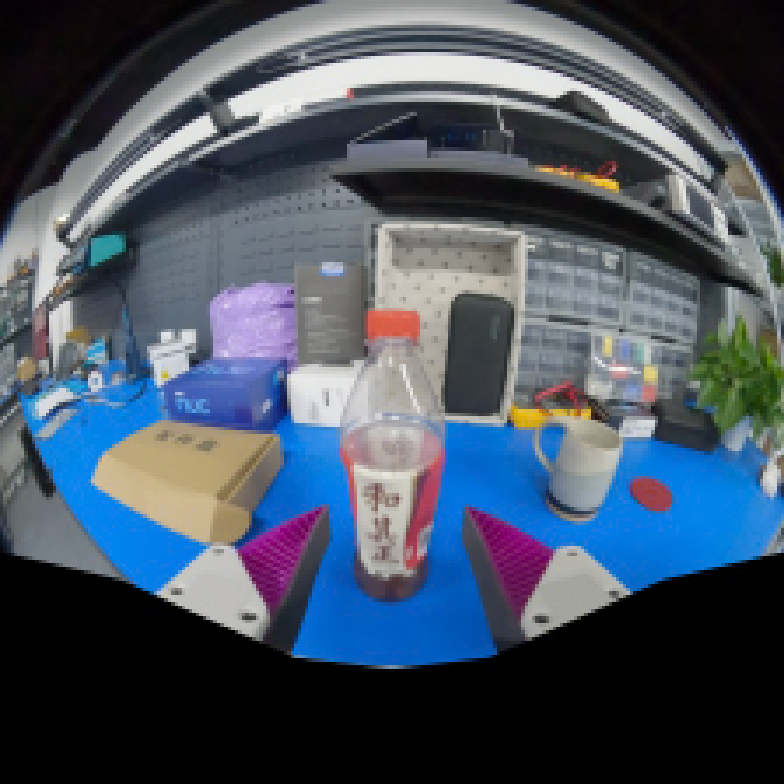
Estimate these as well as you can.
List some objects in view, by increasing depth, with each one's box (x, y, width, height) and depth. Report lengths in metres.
1. plastic bottle: [340, 312, 104, 290]; 0.155 m
2. brown cardboard box: [91, 420, 193, 122]; 0.260 m
3. ceramic mug: [532, 416, 91, 106]; 0.275 m
4. blue box: [164, 357, 123, 73]; 0.423 m
5. black rectangular case: [444, 294, 70, 122]; 0.488 m
6. white box: [287, 360, 73, 67]; 0.513 m
7. white pegboard bin: [374, 220, 154, 207]; 0.541 m
8. dark gray box: [294, 262, 74, 102]; 0.555 m
9. purple plastic bag: [210, 284, 88, 87]; 0.571 m
10. white box: [147, 340, 42, 48]; 0.740 m

